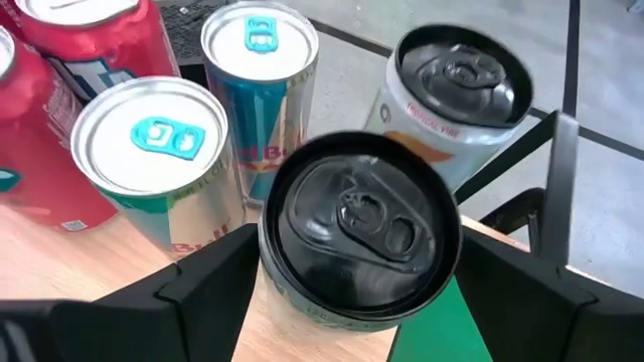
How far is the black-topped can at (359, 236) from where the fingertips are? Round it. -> That's about 2 cm.
